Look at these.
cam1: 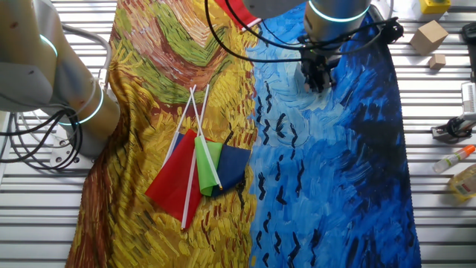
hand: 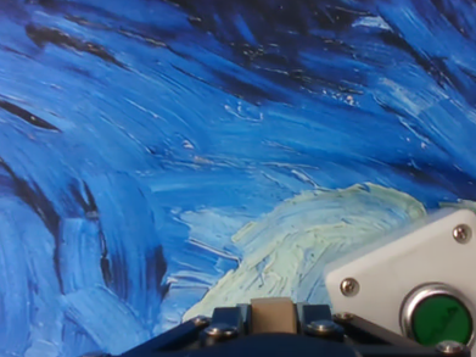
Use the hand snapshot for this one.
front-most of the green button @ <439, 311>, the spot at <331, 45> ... the green button @ <439, 311>
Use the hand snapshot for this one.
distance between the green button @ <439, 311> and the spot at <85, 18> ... 244 millimetres
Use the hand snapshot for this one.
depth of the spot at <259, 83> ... 304 millimetres
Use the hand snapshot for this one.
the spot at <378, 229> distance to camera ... 290 millimetres
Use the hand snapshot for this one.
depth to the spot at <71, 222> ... 314 millimetres
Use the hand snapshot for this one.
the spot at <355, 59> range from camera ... 297 millimetres
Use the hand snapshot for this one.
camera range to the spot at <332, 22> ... 300 millimetres
